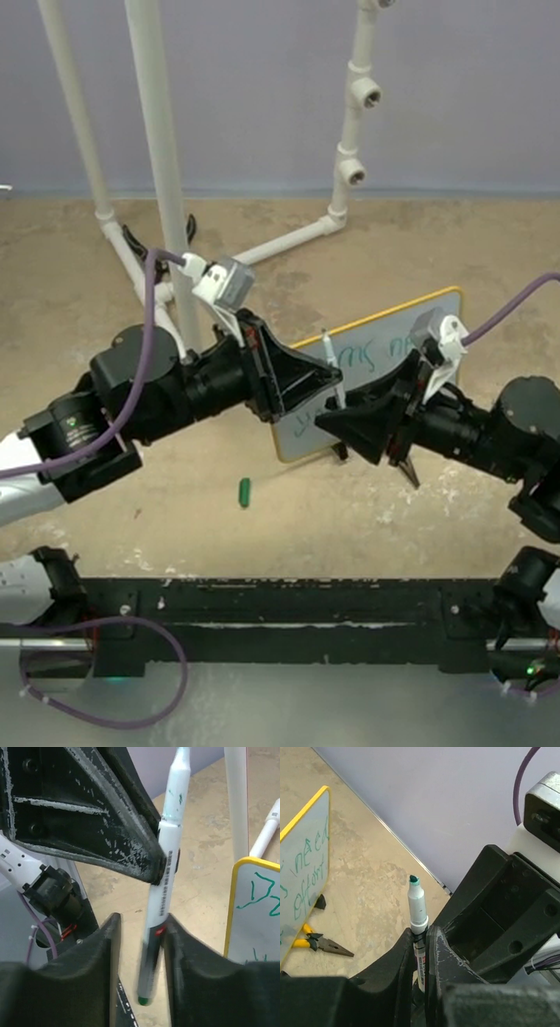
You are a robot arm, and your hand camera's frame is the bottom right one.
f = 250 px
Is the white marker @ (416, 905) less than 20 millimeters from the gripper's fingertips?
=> no
